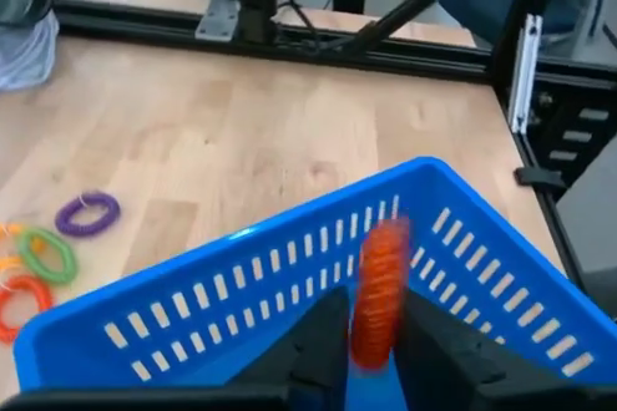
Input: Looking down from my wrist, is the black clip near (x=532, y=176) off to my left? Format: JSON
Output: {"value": false}
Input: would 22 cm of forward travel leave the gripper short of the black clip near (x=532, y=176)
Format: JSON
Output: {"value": true}
